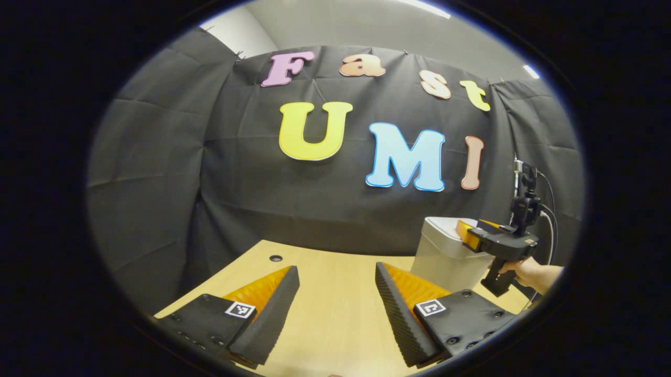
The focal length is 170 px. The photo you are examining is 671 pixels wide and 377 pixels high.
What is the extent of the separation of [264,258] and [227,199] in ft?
1.464

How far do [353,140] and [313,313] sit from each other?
0.769 m

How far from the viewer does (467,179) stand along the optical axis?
0.693m

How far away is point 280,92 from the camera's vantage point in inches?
28.52

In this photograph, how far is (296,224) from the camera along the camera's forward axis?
2.580 feet

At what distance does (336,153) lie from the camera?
29.00 inches

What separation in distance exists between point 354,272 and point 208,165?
1018 mm

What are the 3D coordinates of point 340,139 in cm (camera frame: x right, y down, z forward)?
(2.7, -28.3, 72.7)

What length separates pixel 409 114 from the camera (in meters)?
0.693

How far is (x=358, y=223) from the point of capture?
30.06 inches

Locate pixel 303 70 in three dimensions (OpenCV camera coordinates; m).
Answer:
(-0.179, -0.797, 0.703)

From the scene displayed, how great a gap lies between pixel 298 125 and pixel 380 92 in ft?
1.526

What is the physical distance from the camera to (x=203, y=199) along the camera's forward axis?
2.686ft

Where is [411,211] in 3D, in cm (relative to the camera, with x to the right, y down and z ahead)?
(36.8, 9.8, 73.7)

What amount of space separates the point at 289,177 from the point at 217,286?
0.609 metres

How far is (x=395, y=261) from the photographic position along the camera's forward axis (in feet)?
2.302

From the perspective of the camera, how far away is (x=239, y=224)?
0.814m

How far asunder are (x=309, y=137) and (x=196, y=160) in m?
0.735
